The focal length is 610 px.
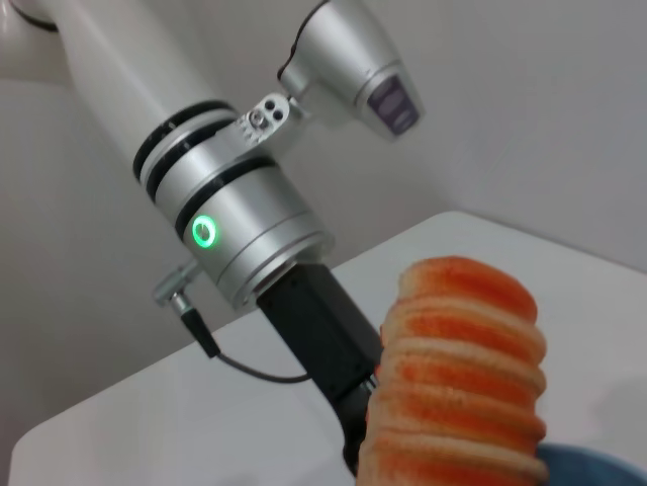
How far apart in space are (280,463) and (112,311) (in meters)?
0.731

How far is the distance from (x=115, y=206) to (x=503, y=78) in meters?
0.669

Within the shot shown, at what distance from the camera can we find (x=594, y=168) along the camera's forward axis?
55.0 centimetres

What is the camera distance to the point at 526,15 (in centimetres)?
52.7

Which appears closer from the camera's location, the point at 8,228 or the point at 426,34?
the point at 426,34

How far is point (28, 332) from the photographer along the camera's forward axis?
111.0 cm

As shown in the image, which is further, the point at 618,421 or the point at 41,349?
the point at 41,349

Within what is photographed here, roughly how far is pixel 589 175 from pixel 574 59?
10.9cm

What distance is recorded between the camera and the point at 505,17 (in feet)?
1.798

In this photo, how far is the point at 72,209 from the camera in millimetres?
1002

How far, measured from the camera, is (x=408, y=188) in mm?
857

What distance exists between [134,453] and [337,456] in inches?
8.09

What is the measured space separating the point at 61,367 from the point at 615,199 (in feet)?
3.249

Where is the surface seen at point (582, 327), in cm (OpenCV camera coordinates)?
(21.1, 6.9, 51.5)

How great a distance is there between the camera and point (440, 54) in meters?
0.650

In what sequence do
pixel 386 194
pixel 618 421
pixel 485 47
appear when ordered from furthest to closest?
1. pixel 386 194
2. pixel 485 47
3. pixel 618 421

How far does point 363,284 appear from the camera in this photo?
71.2 cm

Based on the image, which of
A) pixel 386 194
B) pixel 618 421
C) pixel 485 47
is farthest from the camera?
pixel 386 194

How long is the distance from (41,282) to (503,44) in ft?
2.840

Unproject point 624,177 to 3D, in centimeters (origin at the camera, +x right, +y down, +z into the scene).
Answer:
(25.0, -5.7, 52.6)

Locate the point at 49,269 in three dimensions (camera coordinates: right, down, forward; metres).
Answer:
(-0.482, 0.043, 1.059)

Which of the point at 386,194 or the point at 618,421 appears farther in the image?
the point at 386,194

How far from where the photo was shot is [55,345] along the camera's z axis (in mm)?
1129
